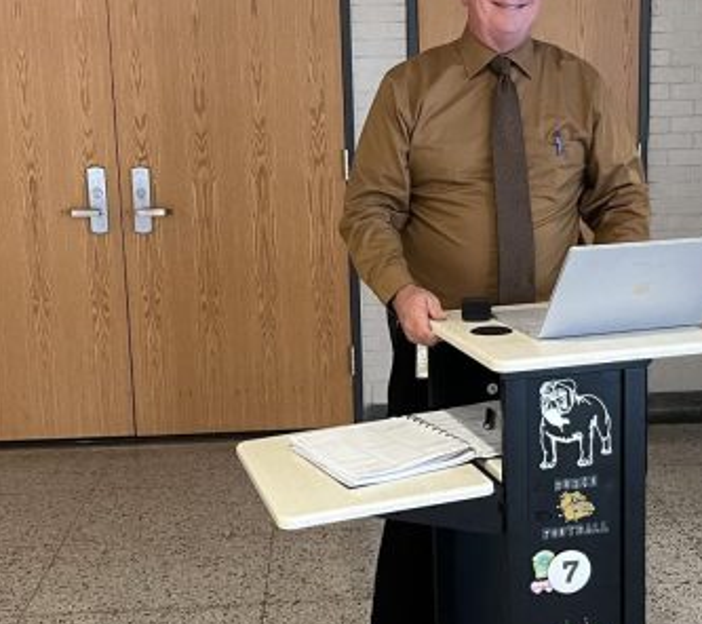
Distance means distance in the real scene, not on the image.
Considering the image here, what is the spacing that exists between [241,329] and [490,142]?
3.39m

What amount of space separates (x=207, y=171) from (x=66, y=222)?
65cm

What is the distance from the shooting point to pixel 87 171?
5.85 m

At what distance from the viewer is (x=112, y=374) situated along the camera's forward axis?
5963 mm

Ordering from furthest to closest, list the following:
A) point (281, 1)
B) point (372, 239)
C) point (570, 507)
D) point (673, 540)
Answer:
point (281, 1), point (673, 540), point (372, 239), point (570, 507)

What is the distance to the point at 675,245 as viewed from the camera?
1984mm

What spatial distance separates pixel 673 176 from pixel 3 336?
9.97 ft

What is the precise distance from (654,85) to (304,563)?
9.24 ft

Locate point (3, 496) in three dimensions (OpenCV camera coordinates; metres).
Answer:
(-1.35, 0.72, 5.24)

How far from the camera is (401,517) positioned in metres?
2.08

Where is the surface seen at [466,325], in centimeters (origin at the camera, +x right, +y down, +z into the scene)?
(20, 2, 232)

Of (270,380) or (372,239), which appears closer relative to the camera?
(372,239)

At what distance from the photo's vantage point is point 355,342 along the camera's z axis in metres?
5.98

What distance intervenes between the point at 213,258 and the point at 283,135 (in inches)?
24.1

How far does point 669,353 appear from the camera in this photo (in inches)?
81.9

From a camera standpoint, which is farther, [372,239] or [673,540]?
[673,540]

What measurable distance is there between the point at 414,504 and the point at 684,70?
14.1 ft

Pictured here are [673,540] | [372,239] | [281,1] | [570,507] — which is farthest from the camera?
[281,1]

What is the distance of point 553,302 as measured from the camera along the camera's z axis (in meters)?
2.04

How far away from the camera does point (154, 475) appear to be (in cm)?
546

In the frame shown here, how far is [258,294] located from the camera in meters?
5.92

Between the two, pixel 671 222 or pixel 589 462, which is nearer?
pixel 589 462

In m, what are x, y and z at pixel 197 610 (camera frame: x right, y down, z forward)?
(-0.46, 0.88, 3.94)
